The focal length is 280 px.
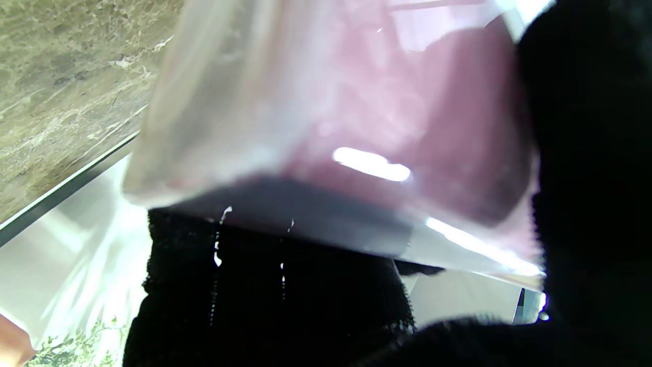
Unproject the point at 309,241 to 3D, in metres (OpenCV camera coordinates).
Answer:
(-0.002, 0.020, 0.093)

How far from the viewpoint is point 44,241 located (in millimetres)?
429

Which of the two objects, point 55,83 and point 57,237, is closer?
point 55,83

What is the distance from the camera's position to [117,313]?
459 millimetres

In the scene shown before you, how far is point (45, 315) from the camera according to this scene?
1.350ft

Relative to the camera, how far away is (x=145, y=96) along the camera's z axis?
36.3 cm

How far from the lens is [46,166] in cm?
32.5

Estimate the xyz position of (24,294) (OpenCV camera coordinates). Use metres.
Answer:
(-0.434, 0.168, 0.404)

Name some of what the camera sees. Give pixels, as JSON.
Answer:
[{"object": "bottle", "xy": [356, 102]}]

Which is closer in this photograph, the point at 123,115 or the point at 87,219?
the point at 123,115

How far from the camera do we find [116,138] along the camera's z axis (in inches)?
16.39

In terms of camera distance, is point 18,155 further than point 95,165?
No

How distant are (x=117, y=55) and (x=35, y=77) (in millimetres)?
62

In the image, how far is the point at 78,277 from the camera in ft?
1.447

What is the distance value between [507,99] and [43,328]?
61.7cm

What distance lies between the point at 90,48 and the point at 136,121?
8.84 inches

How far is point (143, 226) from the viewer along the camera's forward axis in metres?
0.505

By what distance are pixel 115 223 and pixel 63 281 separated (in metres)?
0.109
